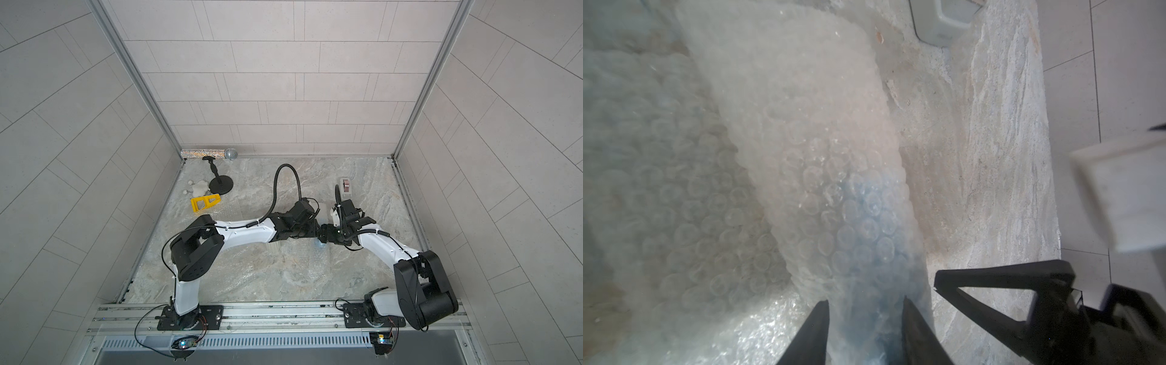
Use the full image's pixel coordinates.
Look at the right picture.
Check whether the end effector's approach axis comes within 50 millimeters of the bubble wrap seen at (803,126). no
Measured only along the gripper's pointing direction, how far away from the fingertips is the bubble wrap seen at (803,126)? ~0.033 meters
